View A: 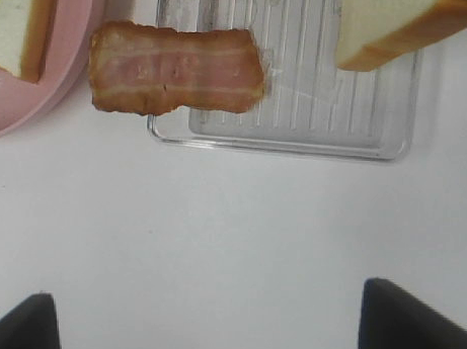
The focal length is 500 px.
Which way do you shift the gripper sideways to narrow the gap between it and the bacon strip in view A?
left
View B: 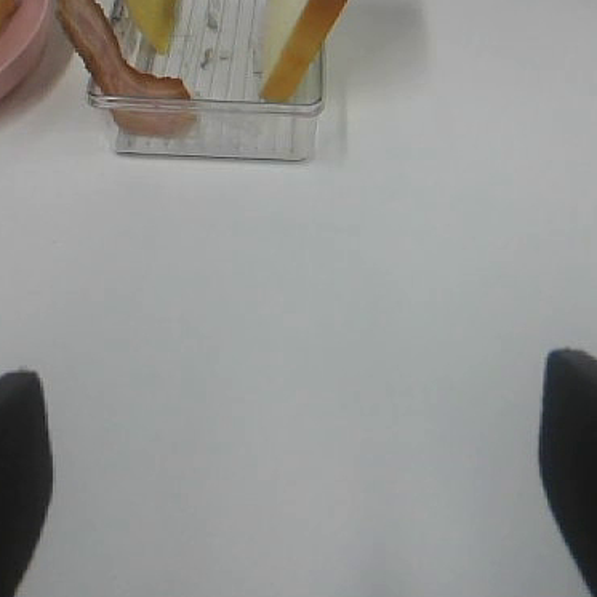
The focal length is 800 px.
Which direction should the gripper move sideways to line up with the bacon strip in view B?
left
